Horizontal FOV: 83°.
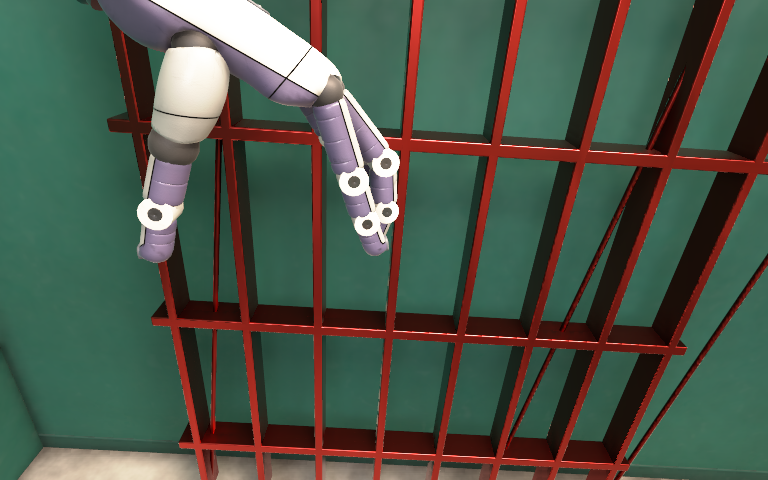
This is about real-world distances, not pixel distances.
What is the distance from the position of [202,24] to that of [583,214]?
31.25 inches

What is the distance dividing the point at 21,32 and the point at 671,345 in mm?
1230

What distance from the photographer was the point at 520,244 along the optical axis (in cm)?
85.9

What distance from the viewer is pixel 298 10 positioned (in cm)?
67.7

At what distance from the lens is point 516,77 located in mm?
718

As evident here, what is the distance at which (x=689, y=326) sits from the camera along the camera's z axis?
37.25 inches

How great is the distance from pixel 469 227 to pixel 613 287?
0.275 m

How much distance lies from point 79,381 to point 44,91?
2.234ft

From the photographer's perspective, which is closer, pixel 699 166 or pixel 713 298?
pixel 699 166

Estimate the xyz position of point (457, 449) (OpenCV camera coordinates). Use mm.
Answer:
(162, 460, 953)

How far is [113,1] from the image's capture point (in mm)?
179

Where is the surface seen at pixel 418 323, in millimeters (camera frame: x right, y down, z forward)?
(64, 156, 809)

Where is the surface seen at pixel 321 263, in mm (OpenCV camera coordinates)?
(-104, 39, 723)

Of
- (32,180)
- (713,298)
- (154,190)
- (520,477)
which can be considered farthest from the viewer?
(520,477)

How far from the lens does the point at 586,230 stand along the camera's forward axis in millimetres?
844

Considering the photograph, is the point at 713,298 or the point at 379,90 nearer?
the point at 379,90

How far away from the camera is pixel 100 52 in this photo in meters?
0.707

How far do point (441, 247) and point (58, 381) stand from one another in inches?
38.09

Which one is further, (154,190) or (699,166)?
(699,166)

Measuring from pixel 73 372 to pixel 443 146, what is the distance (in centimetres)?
101.6

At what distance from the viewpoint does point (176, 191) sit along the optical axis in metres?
0.211

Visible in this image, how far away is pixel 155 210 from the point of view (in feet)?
0.693

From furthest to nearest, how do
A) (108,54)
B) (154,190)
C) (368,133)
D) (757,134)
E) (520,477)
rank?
(520,477)
(108,54)
(757,134)
(368,133)
(154,190)
